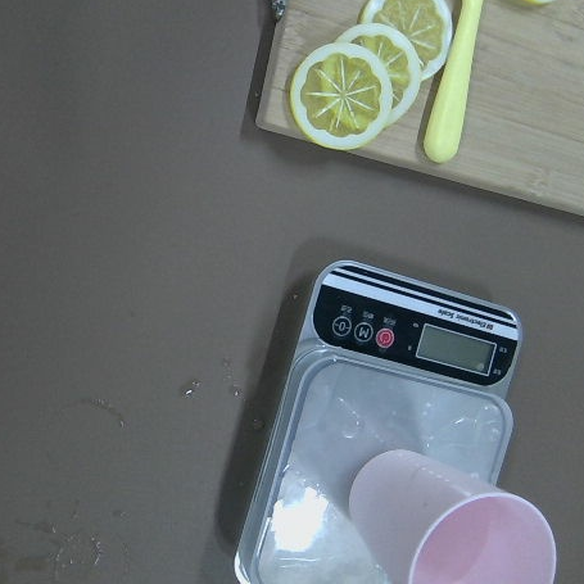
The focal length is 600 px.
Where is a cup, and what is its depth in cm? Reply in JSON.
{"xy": [434, 523], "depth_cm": 25.6}
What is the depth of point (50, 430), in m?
0.338
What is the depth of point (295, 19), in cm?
32.8
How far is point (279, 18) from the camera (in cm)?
33.4
